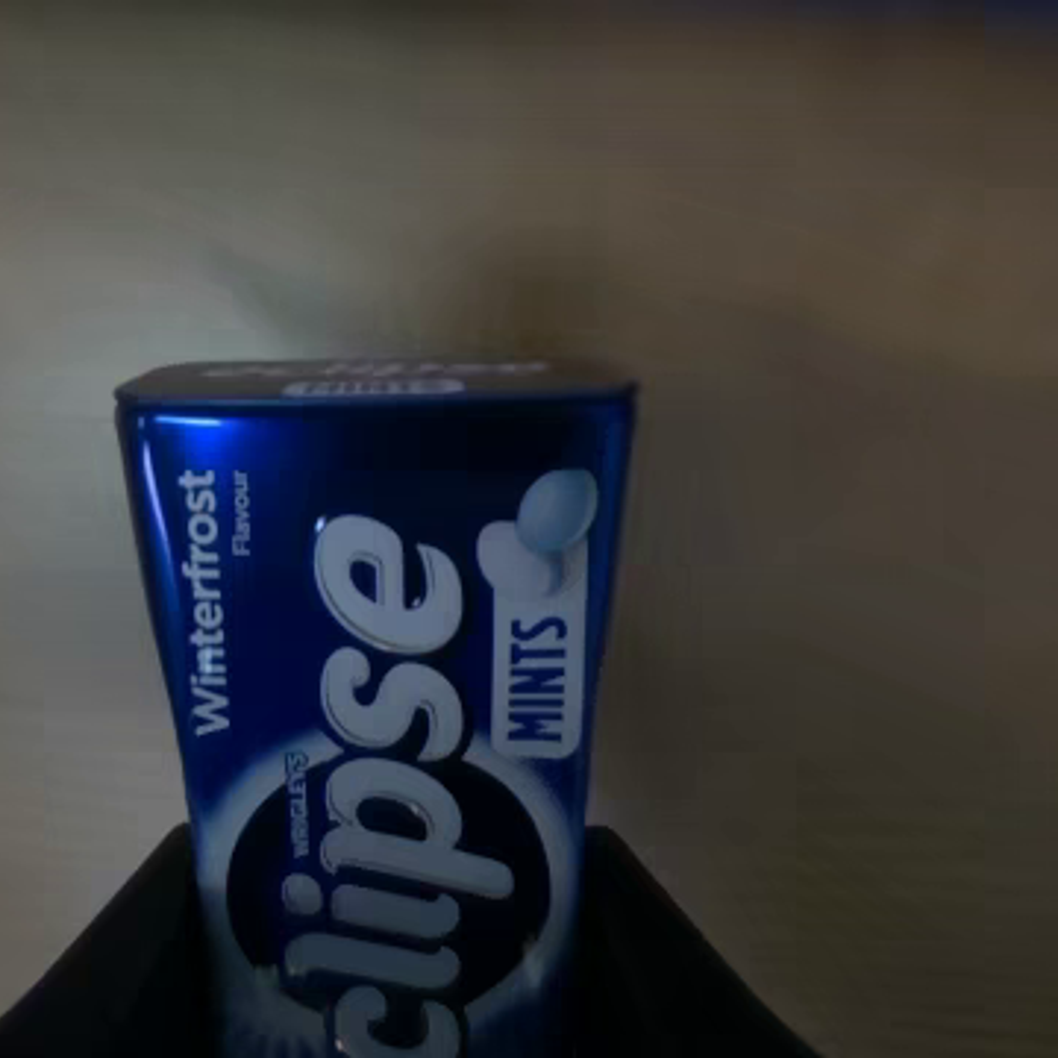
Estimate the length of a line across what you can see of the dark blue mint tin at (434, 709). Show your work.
Physical size ≈ 3.2 cm
Edge pixels: (174, 709), (592, 709)
Apparent size = 592 - 174 = 418 px
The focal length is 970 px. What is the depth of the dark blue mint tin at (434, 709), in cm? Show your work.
Depth = focal length × physical size / apparent size = 970 × 3.2 / 418 = 7.4 cm
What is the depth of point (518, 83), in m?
0.181
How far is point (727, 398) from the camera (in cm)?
18.7
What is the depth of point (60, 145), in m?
0.183
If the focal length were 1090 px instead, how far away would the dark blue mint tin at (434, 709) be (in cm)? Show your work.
Depth = focal length × physical size / apparent size = 1090 × 3.2 / 418 = 8.3 cm
